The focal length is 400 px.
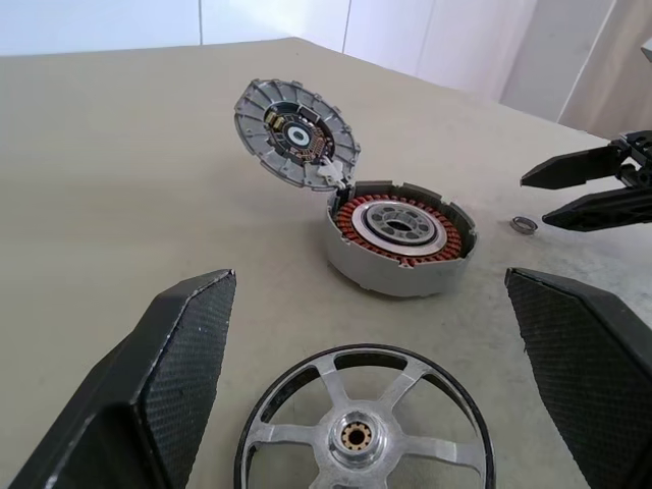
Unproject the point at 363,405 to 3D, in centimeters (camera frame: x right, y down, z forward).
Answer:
(1.1, 5.7, 14.4)

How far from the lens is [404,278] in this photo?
0.715 ft

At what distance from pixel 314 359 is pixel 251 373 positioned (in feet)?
0.11

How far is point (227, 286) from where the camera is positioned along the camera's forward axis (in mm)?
95

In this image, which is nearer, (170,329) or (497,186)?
(170,329)

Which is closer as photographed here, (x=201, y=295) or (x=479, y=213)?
(x=201, y=295)

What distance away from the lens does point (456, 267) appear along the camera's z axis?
22.6 cm

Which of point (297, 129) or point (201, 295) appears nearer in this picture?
point (201, 295)

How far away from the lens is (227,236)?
0.26 m

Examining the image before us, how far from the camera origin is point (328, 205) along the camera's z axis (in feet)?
0.81

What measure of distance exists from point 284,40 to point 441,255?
721 millimetres

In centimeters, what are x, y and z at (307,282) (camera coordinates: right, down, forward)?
(-1.4, 2.0, 23.1)

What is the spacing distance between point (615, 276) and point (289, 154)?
234 millimetres

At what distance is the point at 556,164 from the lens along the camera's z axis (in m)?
0.32

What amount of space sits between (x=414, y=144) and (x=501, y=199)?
0.12m

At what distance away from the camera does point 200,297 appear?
0.259ft

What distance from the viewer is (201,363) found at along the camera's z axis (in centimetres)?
7.7
